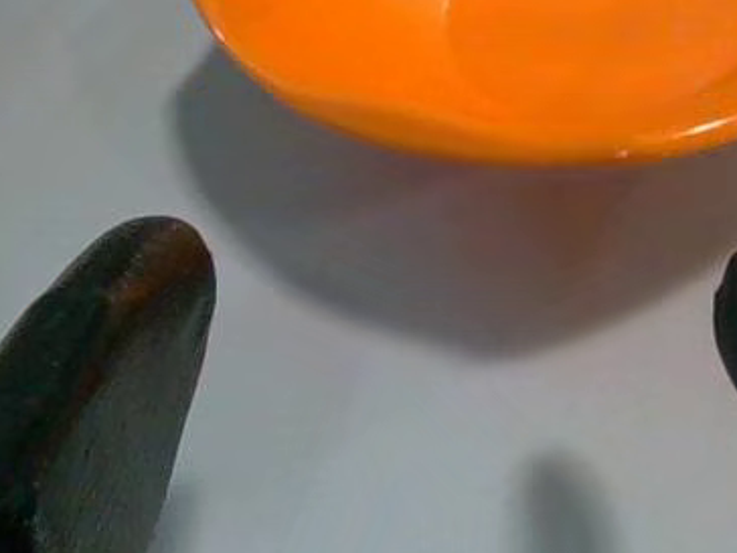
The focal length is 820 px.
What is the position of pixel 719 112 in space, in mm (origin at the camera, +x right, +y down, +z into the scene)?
(53, -25, 122)

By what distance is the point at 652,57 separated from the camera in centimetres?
19.5

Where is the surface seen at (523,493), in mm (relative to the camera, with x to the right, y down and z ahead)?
(28, 38, 149)

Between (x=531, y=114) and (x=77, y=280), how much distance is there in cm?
14.3

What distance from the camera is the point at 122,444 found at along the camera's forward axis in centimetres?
7.6

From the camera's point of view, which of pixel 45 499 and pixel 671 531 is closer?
pixel 45 499

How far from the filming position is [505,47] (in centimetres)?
21.5

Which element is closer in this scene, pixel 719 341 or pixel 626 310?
pixel 719 341

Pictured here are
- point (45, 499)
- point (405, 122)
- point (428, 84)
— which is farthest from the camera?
point (428, 84)

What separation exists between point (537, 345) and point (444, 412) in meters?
0.023

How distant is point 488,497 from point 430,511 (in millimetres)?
11

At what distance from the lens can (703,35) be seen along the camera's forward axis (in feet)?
0.630

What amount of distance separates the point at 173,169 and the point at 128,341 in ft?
0.544

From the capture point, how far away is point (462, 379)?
0.165 metres

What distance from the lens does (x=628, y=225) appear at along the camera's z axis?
17.0 cm

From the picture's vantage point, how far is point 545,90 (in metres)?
0.202

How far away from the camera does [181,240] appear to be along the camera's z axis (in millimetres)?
94

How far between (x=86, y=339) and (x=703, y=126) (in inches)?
3.69

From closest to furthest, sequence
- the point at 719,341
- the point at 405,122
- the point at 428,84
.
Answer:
the point at 719,341, the point at 405,122, the point at 428,84

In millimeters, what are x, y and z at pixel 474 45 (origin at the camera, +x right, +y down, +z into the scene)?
(29, -63, 220)

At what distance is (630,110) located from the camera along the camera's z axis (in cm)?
18.9

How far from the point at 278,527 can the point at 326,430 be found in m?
0.021

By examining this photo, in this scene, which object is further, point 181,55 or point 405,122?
point 181,55
